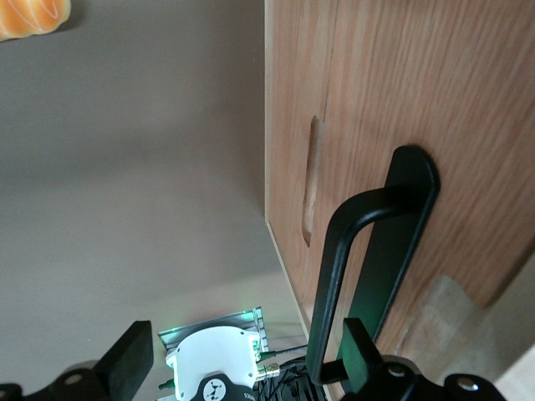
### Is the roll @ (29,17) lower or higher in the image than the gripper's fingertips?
higher

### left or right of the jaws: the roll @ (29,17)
left

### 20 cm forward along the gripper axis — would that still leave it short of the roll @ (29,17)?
no

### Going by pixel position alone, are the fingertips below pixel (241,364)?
no

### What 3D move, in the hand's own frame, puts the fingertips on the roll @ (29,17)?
17.5 cm to the left, 18.2 cm up and 12.3 cm forward

